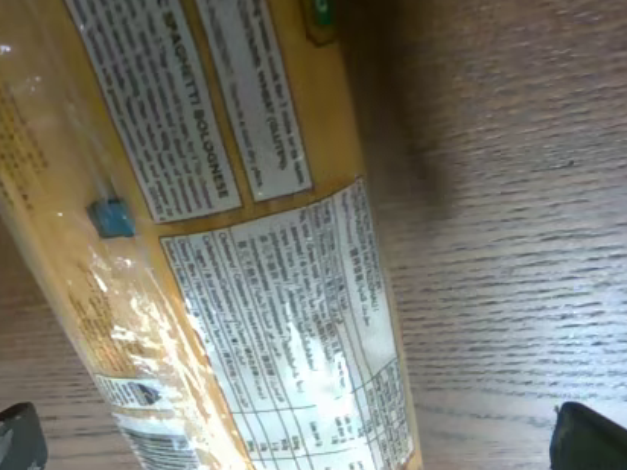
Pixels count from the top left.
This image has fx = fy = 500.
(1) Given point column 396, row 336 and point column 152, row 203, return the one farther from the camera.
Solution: Point column 396, row 336.
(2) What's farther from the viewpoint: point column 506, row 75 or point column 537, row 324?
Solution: Point column 537, row 324.
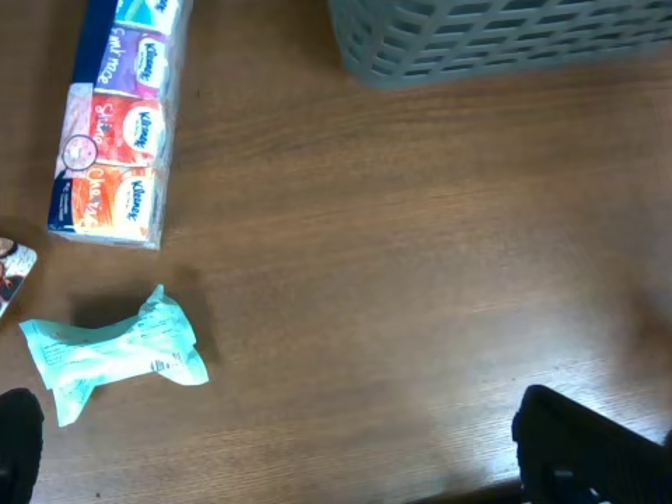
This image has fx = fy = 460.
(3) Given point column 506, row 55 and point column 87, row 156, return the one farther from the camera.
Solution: Point column 506, row 55.
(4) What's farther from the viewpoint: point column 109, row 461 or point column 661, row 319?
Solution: Point column 661, row 319.
